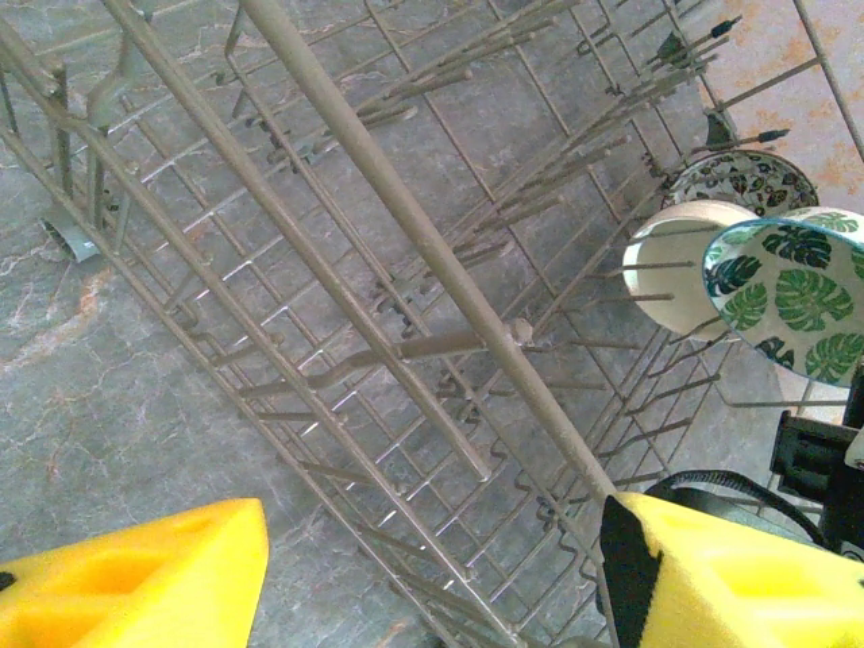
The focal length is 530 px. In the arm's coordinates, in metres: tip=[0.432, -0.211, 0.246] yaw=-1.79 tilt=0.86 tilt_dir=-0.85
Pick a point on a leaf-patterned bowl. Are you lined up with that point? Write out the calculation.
Leaf-patterned bowl: at (790, 290)
Where the gripper would land if lowered straight down: (193, 468)
Gap right in the image ≈ 0.328 m
Gap up in the image ≈ 0.105 m
Image right, in the arm's axes = (cos(yaw), sin(yaw)) = (cos(-1.79), sin(-1.79)) = (-0.217, -0.976)
Image up, in the arm's axes = (-sin(yaw), cos(yaw)) = (0.976, -0.217)
Move = gap right × image right + gap up × image up = 0.328 × (-0.217, -0.976) + 0.105 × (0.976, -0.217) = (0.031, -0.343) m
Goal = tip + move = (0.432, -0.211) + (0.031, -0.343) = (0.463, -0.554) m
Distance to move = √(0.031² + (-0.343)²) = 0.344 m
Lined up (within 0.02 m)? 0.344 ≥ 0.02, so no
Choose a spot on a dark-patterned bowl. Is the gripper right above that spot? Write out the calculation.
Dark-patterned bowl: at (736, 176)
Where the gripper would land if lowered straight down: (193, 468)
Gap right in the image ≈ 0.374 m
Gap up in the image ≈ 0.219 m
Image right, in the arm's axes = (cos(yaw), sin(yaw)) = (cos(-1.79), sin(-1.79)) = (-0.217, -0.976)
Image up, in the arm's axes = (-sin(yaw), cos(yaw)) = (0.976, -0.217)
Move = gap right × image right + gap up × image up = 0.374 × (-0.217, -0.976) + 0.219 × (0.976, -0.217) = (0.133, -0.413) m
Goal = tip + move = (0.432, -0.211) + (0.133, -0.413) = (0.565, -0.624) m
Distance to move = √(0.133² + (-0.413)²) = 0.434 m
Lined up (within 0.02 m)? 0.434 ≥ 0.02, so no
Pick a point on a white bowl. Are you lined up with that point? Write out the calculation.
White bowl: at (691, 281)
Where the gripper would land if lowered straight down: (193, 468)
Gap right in the image ≈ 0.333 m
Gap up in the image ≈ 0.129 m
Image right, in the arm's axes = (cos(yaw), sin(yaw)) = (cos(-1.79), sin(-1.79)) = (-0.217, -0.976)
Image up, in the arm's axes = (-sin(yaw), cos(yaw)) = (0.976, -0.217)
Move = gap right × image right + gap up × image up = 0.333 × (-0.217, -0.976) + 0.129 × (0.976, -0.217) = (0.054, -0.353) m
Goal = tip + move = (0.432, -0.211) + (0.054, -0.353) = (0.486, -0.564) m
Distance to move = √(0.054² + (-0.353)²) = 0.357 m
Lined up (within 0.02 m)? 0.357 ≥ 0.02, so no
